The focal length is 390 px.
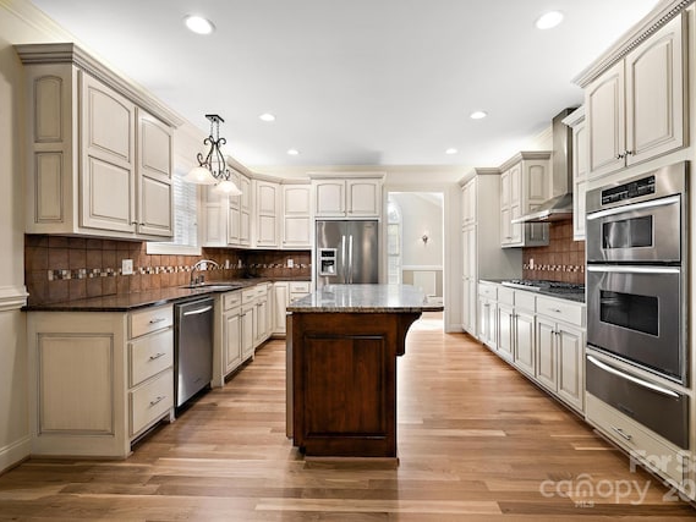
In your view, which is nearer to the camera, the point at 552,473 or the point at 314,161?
the point at 552,473

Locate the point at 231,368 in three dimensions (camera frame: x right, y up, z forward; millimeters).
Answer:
(-1145, -1066, 3883)

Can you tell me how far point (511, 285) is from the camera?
402 centimetres

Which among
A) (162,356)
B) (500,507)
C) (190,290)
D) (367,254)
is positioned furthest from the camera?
(367,254)

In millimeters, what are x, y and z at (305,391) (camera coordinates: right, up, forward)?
(-251, -778, 2312)

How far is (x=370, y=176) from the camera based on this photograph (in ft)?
18.0

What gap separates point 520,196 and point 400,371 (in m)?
2.45

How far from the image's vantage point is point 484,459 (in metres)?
2.27

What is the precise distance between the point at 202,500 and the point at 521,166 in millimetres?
4330

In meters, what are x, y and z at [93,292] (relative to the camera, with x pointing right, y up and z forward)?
(-1.86, -0.23, 2.91)

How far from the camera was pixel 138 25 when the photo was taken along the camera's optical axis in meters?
2.56

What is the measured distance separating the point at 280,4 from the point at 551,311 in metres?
2.97

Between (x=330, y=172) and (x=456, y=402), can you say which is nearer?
(x=456, y=402)

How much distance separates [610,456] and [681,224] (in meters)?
1.46

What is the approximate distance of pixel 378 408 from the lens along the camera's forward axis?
228 centimetres

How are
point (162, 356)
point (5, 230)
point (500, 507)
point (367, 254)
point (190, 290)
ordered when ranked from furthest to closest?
point (367, 254) > point (190, 290) > point (162, 356) > point (5, 230) > point (500, 507)

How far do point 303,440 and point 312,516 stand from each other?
0.53 m

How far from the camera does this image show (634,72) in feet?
6.76

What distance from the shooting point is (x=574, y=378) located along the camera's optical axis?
2.77 meters

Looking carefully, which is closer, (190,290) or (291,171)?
(190,290)

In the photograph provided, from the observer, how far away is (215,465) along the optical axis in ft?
7.49

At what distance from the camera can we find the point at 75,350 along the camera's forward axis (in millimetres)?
2356

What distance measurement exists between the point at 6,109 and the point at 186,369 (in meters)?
2.02
